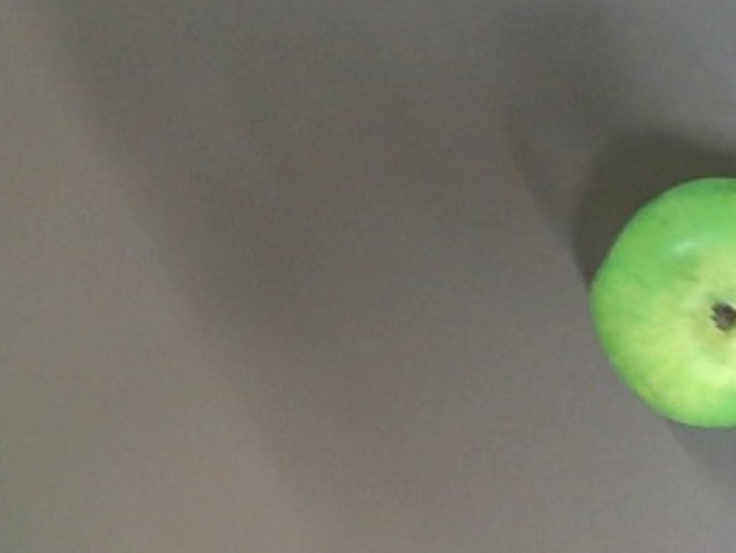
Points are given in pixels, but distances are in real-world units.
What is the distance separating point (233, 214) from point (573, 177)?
0.475 ft

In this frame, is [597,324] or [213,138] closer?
[597,324]

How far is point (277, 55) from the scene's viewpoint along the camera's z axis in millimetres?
383

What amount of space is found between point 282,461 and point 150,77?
17.3 centimetres

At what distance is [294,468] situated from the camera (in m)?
0.407

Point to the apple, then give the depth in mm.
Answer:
(724, 304), 263 mm

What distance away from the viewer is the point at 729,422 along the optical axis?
0.898ft

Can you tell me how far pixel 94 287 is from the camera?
43.8cm

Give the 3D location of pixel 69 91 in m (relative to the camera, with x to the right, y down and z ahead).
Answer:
(-0.131, -0.081, 0.428)

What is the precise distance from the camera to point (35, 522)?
0.475 m

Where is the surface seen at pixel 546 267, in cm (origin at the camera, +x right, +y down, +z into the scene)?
(6.7, -0.3, 34.8)

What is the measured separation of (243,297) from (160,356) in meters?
0.053

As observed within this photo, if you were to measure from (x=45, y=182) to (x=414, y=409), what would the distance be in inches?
7.90

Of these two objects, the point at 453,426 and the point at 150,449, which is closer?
the point at 453,426

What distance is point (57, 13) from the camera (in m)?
0.425

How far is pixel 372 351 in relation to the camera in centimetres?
38.4

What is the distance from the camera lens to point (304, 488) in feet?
1.334

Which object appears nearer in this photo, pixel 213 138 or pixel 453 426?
pixel 453 426
